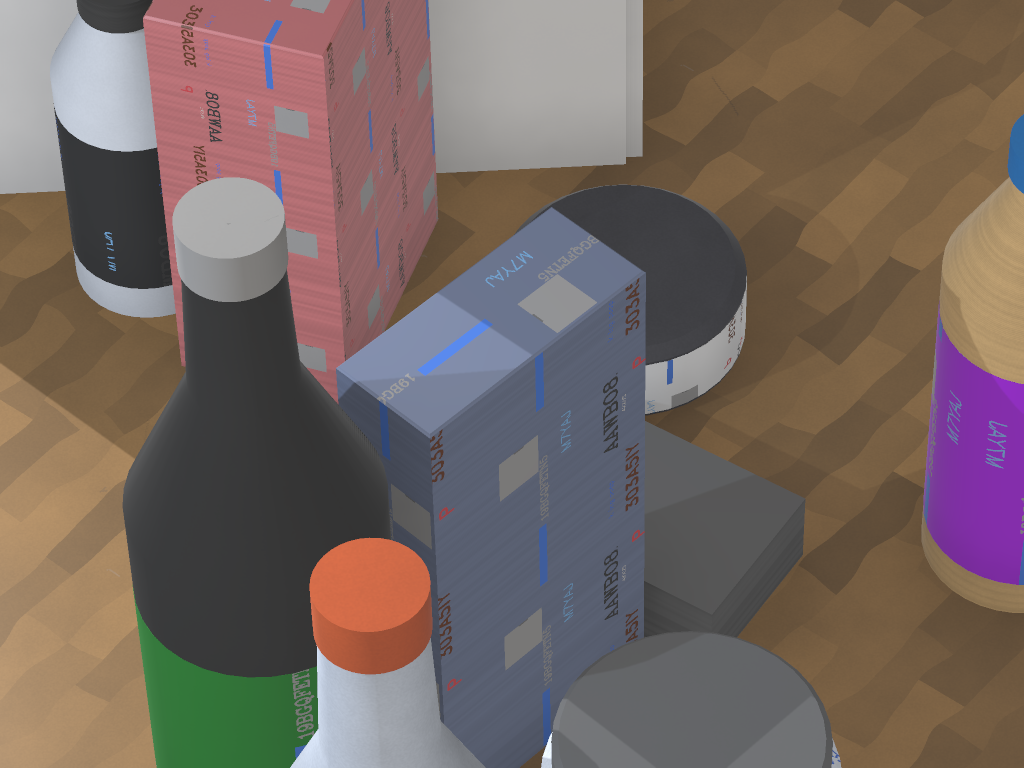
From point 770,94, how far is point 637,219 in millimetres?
114

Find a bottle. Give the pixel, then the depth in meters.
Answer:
(240,499), 1.234 meters

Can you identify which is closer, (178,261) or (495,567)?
(178,261)

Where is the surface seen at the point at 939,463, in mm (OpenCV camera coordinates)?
(139, 26, 1449)

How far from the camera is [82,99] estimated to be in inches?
59.02

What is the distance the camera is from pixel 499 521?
4.388 ft

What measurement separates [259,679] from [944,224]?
416 millimetres

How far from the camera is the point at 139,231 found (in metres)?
1.54

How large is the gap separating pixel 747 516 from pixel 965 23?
10.99 inches

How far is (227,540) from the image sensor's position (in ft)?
4.07

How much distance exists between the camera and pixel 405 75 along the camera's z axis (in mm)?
1512

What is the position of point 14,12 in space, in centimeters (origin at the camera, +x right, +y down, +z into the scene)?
(-17.3, -12.9, 154.5)

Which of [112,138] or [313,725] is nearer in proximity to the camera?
[313,725]

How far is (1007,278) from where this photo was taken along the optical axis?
137.3 cm

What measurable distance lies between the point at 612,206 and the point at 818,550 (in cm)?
14.8

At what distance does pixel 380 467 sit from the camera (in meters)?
1.27

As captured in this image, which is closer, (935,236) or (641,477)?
(641,477)

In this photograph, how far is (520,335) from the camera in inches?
51.36
